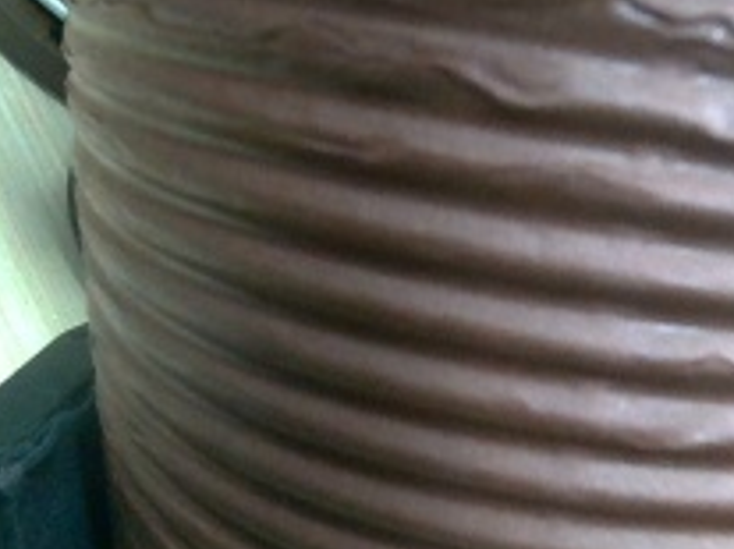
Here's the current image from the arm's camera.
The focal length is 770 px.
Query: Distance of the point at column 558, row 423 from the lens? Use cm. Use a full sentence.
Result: The depth of the point at column 558, row 423 is 4.1 cm.
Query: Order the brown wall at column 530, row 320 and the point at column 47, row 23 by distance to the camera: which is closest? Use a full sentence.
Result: The brown wall at column 530, row 320 and the point at column 47, row 23 differ in depth, and the closer of them is the brown wall at column 530, row 320.
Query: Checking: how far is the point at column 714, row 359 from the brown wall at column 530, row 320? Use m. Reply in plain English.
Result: Straight-line distance, the point at column 714, row 359 to the brown wall at column 530, row 320: 0.011 m.
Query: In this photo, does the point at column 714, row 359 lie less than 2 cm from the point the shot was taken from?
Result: No.
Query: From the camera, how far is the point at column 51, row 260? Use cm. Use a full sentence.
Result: The camera is separated from the point at column 51, row 260 by 18.1 cm.
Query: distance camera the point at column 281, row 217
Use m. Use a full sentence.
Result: From the lens, the point at column 281, row 217 is about 0.044 m away.
